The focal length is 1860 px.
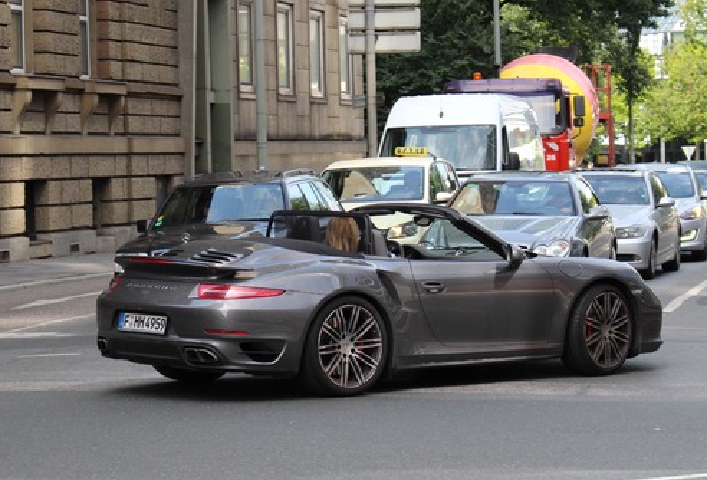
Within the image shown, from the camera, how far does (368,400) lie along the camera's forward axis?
1177 cm

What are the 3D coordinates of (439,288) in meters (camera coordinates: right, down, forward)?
(0.57, 0.32, 12.39)

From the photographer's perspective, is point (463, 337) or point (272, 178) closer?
point (463, 337)

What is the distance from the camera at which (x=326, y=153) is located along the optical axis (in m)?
47.2

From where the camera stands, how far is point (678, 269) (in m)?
27.7

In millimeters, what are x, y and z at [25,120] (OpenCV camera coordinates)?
(-5547, -2027, 31525)

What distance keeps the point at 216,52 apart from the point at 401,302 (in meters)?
29.7

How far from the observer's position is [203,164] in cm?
4012

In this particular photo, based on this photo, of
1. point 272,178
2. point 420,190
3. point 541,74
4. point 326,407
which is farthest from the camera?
point 541,74

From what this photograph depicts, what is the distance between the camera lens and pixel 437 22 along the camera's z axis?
187 feet

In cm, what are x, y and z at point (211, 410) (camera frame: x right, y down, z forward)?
(-86, 104, 1131)

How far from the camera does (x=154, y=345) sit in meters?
11.6

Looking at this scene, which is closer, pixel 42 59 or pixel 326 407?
pixel 326 407

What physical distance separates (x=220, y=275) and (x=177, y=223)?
6.95 meters

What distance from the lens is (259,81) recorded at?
33.6 meters

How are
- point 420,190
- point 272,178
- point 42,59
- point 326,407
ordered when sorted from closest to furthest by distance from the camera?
point 326,407, point 272,178, point 420,190, point 42,59

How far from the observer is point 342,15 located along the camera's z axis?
4922 cm

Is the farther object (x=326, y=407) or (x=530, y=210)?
(x=530, y=210)

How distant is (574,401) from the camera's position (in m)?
11.7

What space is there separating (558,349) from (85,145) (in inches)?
852

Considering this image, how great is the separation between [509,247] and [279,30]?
32.3 metres

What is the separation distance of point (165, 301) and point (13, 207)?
1974 cm

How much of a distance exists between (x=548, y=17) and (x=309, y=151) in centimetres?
1632
